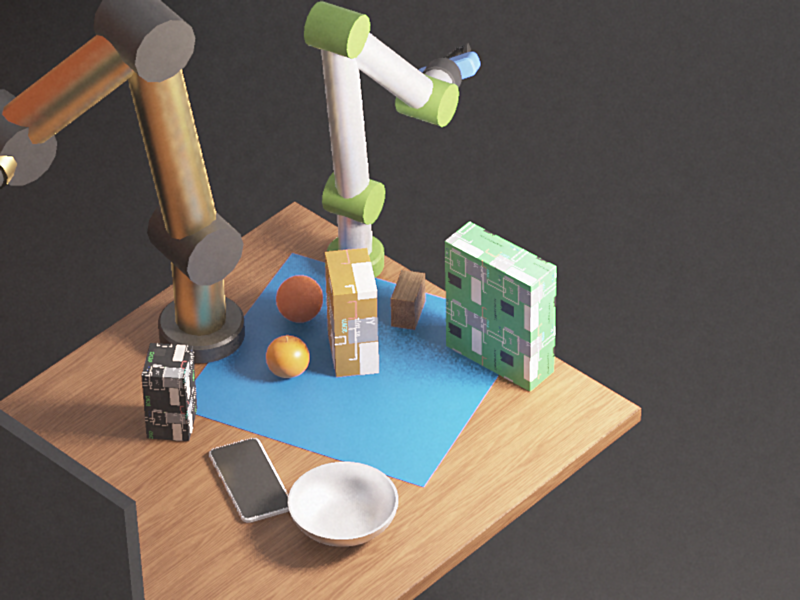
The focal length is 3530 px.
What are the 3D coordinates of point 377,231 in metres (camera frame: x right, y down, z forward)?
(-0.042, -0.127, 6.513)

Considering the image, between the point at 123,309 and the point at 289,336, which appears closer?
the point at 289,336

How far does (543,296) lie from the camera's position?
5165 mm

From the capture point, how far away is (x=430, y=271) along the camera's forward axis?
6.425 meters

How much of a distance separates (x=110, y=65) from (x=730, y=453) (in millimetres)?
1592

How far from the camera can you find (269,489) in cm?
510.3

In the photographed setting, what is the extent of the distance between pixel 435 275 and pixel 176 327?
3.812 feet

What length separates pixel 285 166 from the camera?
6.661 meters

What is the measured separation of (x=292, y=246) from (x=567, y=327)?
918 mm

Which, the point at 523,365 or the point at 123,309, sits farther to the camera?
the point at 123,309

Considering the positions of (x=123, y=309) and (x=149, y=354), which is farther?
(x=123, y=309)

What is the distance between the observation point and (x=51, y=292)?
251.89 inches

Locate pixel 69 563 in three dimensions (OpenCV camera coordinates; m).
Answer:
(-0.422, 0.336, 4.499)

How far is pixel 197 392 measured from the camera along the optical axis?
5272mm

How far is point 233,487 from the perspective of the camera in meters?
5.108

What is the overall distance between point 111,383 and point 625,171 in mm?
1634

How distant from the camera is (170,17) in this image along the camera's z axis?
4.893 meters
